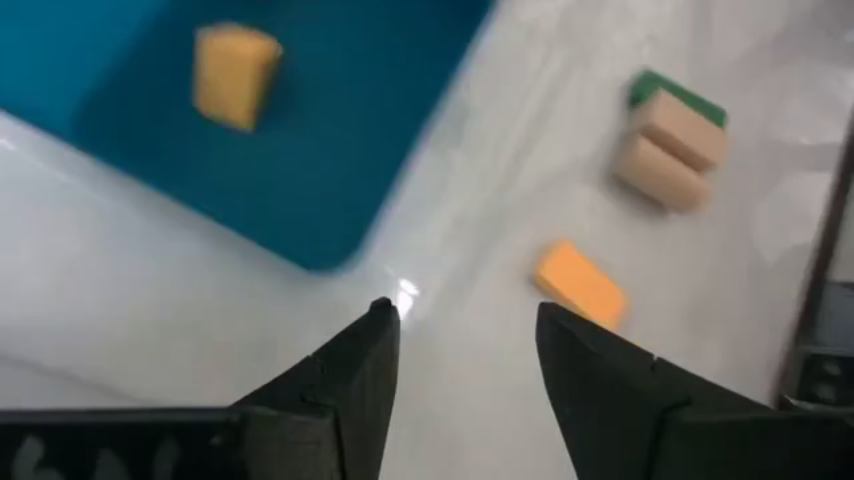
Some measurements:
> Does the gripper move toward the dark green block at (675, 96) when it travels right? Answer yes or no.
Yes.
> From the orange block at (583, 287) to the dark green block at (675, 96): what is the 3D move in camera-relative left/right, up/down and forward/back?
Right 86mm, up 138mm, forward 46mm.
